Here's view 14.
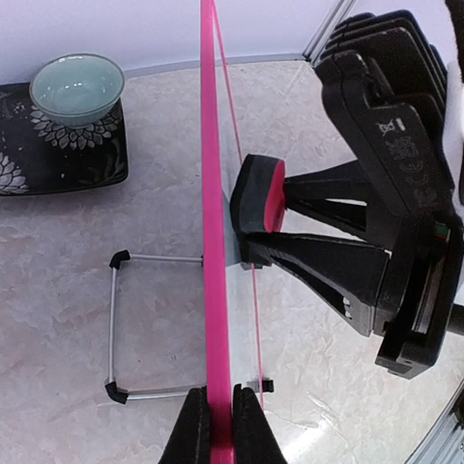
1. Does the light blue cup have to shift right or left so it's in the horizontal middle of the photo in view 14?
right
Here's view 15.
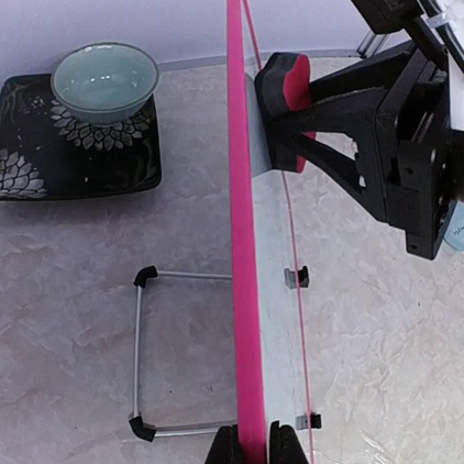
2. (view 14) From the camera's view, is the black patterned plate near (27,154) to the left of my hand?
yes
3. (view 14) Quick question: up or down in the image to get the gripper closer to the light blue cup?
up
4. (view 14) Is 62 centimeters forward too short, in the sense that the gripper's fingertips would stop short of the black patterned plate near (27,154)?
no
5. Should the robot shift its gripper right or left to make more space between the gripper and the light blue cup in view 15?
right
